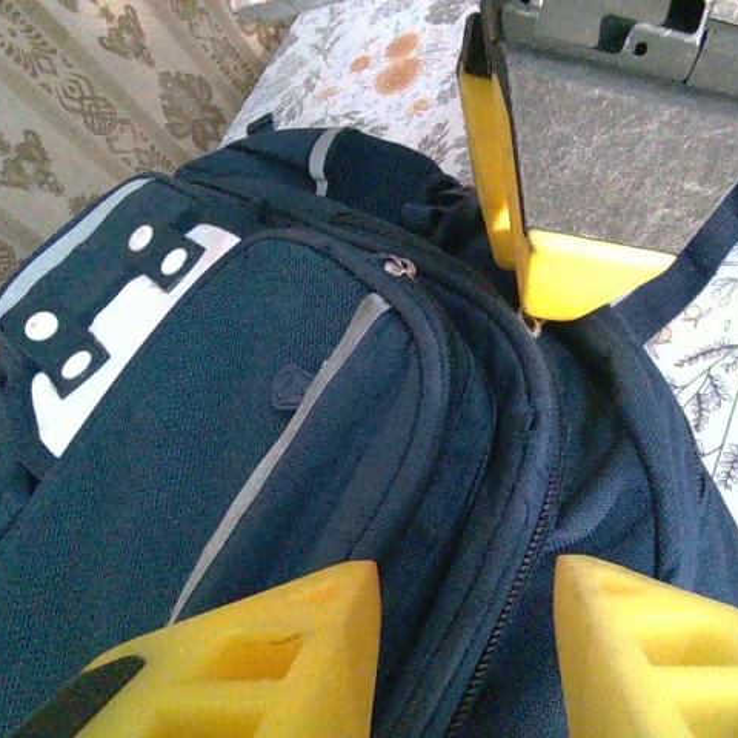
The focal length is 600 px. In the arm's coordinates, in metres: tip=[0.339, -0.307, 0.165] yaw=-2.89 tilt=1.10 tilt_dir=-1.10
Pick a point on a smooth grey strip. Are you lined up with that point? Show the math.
Smooth grey strip: pixel (66, 245)
Spot straight below the gripper: (638, 690)
Error right in the image ≈ -0.229 m
Error up in the image ≈ 0.201 m
Image right, in the arm's axes = (cos(yaw), sin(yaw)) = (cos(-2.89), sin(-2.89)) = (-0.969, -0.249)
Image up, in the arm's axes = (-sin(yaw), cos(yaw)) = (0.249, -0.969)
Move = error right × image right + error up × image up = -0.229 × (-0.969, -0.249) + 0.201 × (0.249, -0.969) = (0.272, -0.138) m
Goal = tip + move = (0.339, -0.307) + (0.272, -0.138) = (0.611, -0.445) m
Length of the move = √(0.272² + (-0.138)²) = 0.305 m
Lined up (within 0.02 m)? 0.305 ≥ 0.02, so no
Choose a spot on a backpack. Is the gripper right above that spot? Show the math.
Backpack: pixel (339, 429)
Spot straight below the gripper: (638, 690)
Error right in the image ≈ -0.045 m
Error up in the image ≈ 0.050 m
Image right, in the arm's axes = (cos(yaw), sin(yaw)) = (cos(-2.89), sin(-2.89)) = (-0.969, -0.249)
Image up, in the arm's axes = (-sin(yaw), cos(yaw)) = (0.249, -0.969)
Move = error right × image right + error up × image up = -0.045 × (-0.969, -0.249) + 0.050 × (0.249, -0.969) = (0.056, -0.037) m
Goal = tip + move = (0.339, -0.307) + (0.056, -0.037) = (0.395, -0.344) m
Length of the move = √(0.056² + (-0.037)²) = 0.067 m
Lined up (within 0.02 m)? 0.067 ≥ 0.02, so no
